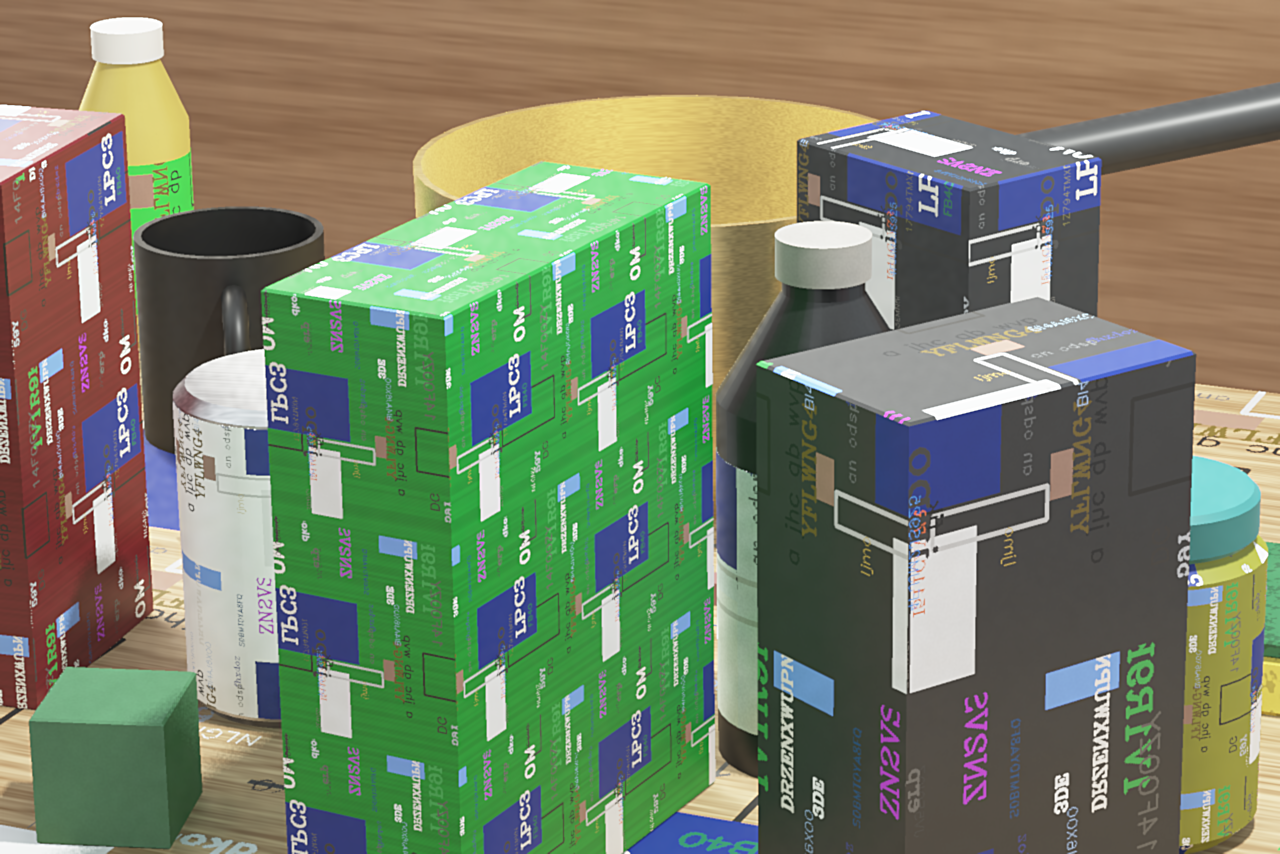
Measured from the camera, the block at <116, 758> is 118cm away.
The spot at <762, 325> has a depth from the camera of 120cm.
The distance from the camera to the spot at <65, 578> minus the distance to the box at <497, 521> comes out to 22cm.
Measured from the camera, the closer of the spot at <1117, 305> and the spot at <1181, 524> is the spot at <1181, 524>.
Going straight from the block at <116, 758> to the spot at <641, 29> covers 78cm.
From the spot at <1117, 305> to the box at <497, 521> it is 79cm.
